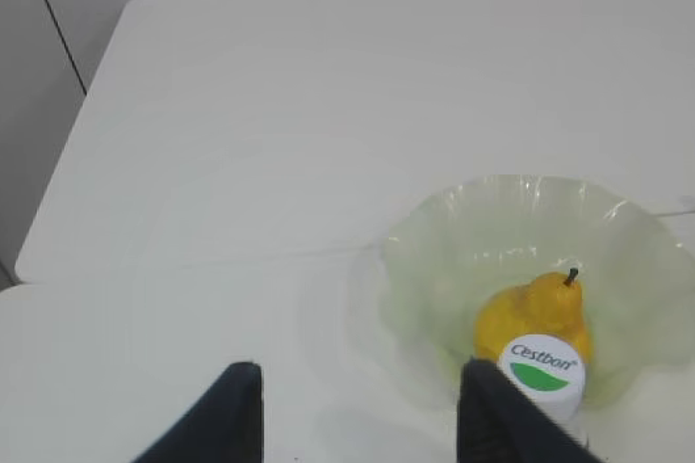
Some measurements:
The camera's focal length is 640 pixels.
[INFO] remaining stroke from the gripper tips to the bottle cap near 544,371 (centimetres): 11.2
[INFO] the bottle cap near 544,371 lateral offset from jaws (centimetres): 7.2 to the right
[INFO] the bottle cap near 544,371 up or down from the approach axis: down
